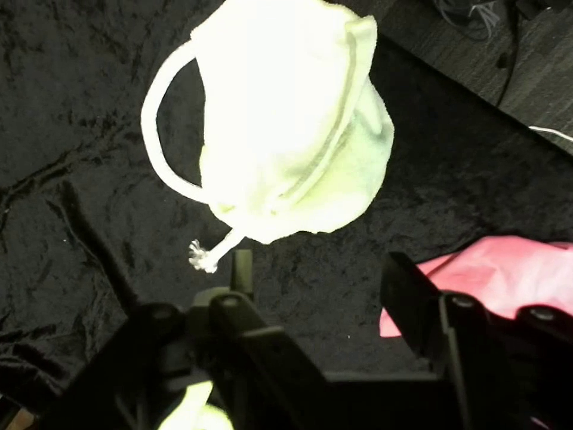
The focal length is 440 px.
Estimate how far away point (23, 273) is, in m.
0.503
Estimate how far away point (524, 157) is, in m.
0.380
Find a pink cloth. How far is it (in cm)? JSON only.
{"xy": [517, 272], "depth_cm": 39.9}
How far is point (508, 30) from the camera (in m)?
1.081
